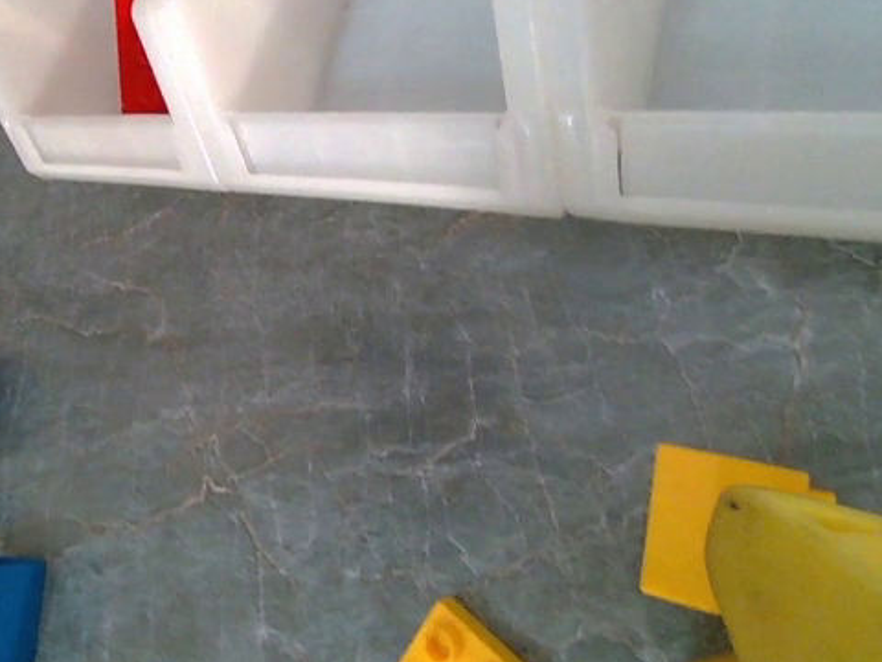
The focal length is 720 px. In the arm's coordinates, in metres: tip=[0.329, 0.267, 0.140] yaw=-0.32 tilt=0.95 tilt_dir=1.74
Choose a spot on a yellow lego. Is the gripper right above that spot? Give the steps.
Yellow lego: at (454, 661)
Where the gripper would land: (598, 517)
Offset right in the image ~ -0.040 m
Offset up in the image ~ -0.036 m
Image right, in the arm's axes = (cos(yaw), sin(yaw)) = (cos(-0.32), sin(-0.32)) = (0.949, -0.315)
Image up, in the arm's axes = (-sin(yaw), cos(yaw)) = (0.315, 0.949)
Move = offset right * image right + offset up * image up = -0.040 * (0.949, -0.315) + (-0.036) * (0.315, 0.949) = (-0.049, -0.022) m
New position = tip + move = (0.329, 0.267) + (-0.049, -0.022) = (0.280, 0.245) m
Distance to move = sqrt((-0.049)**2 + (-0.022)**2) = 0.054 m
Lined up (within 0.02 m)? 0.054 >= 0.02, so no
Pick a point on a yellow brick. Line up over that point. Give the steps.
Yellow brick: at (691, 479)
Where the gripper would land: (598, 517)
Offset right in the image ~ 0.028 m
Offset up in the image ~ 0.007 m
Image right, in the arm's axes = (cos(yaw), sin(yaw)) = (cos(-0.32), sin(-0.32)) = (0.949, -0.315)
Image up, in the arm's axes = (-sin(yaw), cos(yaw)) = (0.315, 0.949)
Move = offset right * image right + offset up * image up = 0.028 * (0.949, -0.315) + 0.007 * (0.315, 0.949) = (0.029, -0.002) m
New position = tip + move = (0.329, 0.267) + (0.029, -0.002) = (0.358, 0.265) m
Distance to move = sqrt(0.029**2 + (-0.002)**2) = 0.029 m
Already lined up (within 0.02 m)? 0.029 >= 0.02, so no
